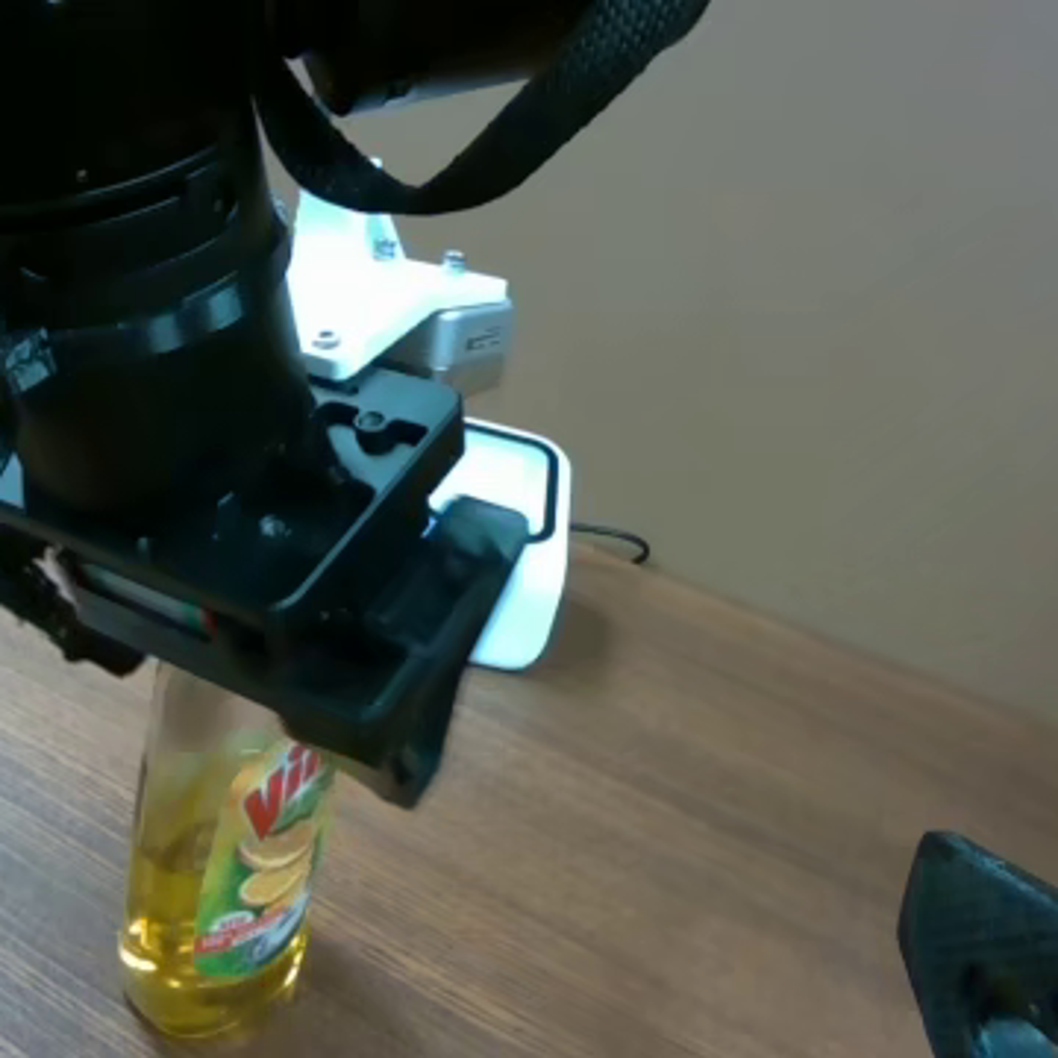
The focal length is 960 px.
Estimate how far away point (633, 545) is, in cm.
64.0
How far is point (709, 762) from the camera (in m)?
0.45
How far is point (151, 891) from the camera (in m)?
0.26
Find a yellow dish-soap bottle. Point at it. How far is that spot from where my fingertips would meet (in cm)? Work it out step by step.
Where the fingertips would meet: at (441, 876), depth ≈ 9.5 cm
Yellow dish-soap bottle: at (233, 783), depth ≈ 23.3 cm
Ahead = object depth - fingertip depth = 23.3 - 9.5 = 13.8 cm
Right of the fingertips ≈ -5.1 cm
Down from the fingertips ≈ 2.8 cm
Distance = √(ahead² + right² + down²) = √(13.8² + (-5.1)² + 2.8²) = 15.0 cm
